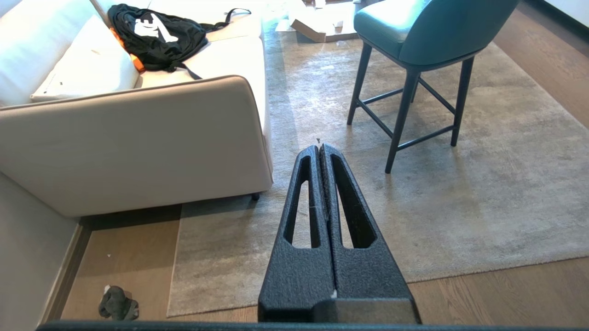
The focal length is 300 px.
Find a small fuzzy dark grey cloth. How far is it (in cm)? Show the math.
Position in the image: (117, 303)
Endpoints: (101, 300), (138, 308)
Size in the image = √((138 - 101)² + (308 - 300)²) = 38 px
Real size ≈ 12.9 cm
Depth = focal length × real size / size in the image = 300 × 12.9 / 38 = 101.8 cm
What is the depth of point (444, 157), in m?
1.395
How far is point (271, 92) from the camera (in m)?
1.794
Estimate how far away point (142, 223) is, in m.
1.304
